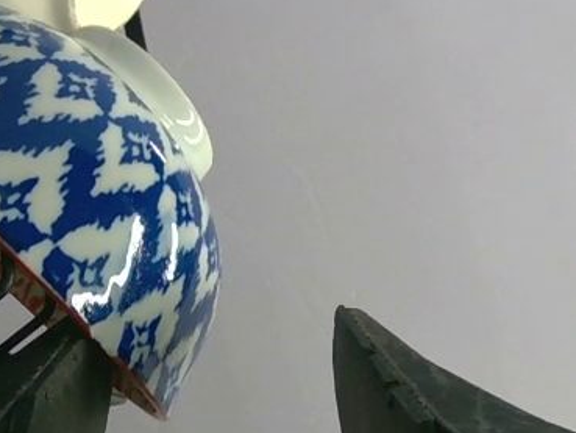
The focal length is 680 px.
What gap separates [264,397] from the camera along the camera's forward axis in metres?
0.61

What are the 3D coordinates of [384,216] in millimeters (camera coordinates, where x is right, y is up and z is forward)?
(89, -1, 642)

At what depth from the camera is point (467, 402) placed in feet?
0.30

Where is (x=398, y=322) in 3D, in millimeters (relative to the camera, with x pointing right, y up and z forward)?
(100, -98, 626)

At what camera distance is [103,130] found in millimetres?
117

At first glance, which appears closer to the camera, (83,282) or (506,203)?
(83,282)

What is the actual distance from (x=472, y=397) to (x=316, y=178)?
21.82 inches

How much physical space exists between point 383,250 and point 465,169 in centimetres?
11.1

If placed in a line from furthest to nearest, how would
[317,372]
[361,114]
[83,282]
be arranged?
[361,114]
[317,372]
[83,282]

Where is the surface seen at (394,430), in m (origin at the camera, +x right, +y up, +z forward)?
(0.014, -0.028, 0.090)

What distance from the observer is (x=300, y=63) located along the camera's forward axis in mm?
664

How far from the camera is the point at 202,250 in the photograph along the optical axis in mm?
136

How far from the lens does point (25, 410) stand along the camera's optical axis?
0.08m

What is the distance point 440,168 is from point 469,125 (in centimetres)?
5.0

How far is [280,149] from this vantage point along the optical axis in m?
0.65

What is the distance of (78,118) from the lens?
0.11 m

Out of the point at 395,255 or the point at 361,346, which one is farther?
the point at 395,255

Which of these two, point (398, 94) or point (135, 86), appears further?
point (398, 94)

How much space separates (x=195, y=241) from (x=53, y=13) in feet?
0.26

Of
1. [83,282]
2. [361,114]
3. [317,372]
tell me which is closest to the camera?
[83,282]

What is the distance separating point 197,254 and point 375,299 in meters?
0.51

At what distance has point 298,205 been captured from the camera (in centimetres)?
63.9

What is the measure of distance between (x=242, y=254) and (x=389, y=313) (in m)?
0.15
